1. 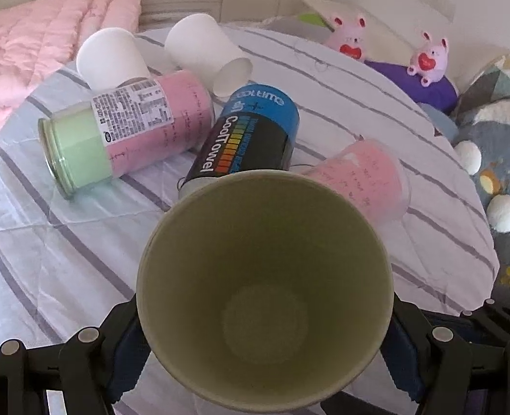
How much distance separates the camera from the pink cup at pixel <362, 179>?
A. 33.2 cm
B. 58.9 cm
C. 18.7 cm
C
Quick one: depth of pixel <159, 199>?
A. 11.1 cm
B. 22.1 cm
B
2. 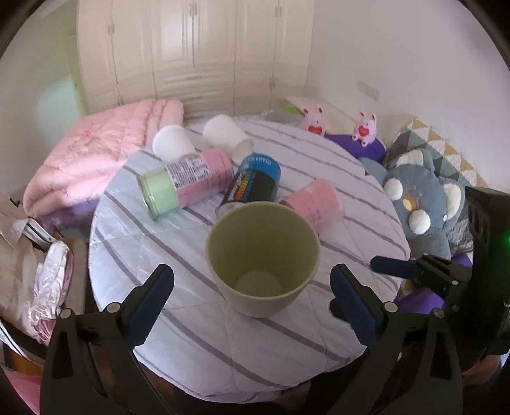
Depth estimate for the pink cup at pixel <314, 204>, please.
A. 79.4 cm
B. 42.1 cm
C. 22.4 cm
C
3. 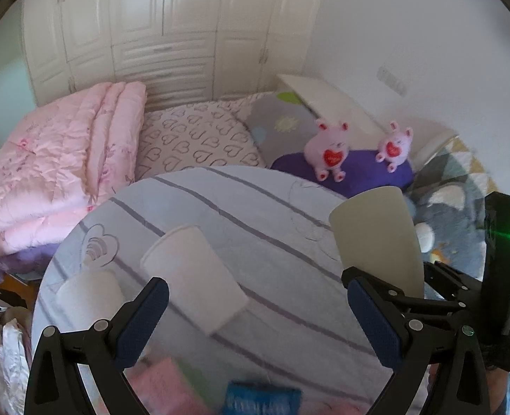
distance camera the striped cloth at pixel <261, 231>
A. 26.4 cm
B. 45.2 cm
A
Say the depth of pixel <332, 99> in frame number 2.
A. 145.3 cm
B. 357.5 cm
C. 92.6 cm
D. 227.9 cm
A
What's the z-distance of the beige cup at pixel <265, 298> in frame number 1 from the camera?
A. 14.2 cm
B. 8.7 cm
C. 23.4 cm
A
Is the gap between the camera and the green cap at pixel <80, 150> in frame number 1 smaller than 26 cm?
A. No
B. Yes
B
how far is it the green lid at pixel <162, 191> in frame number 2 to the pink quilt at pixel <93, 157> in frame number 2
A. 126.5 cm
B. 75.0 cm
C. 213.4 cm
B
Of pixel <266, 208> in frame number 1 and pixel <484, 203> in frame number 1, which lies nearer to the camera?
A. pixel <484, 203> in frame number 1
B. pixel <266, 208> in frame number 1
B
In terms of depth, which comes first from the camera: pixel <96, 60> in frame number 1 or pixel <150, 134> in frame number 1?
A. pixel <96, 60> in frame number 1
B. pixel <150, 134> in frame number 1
B
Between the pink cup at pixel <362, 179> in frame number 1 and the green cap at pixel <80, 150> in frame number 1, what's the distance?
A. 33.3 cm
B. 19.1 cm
B
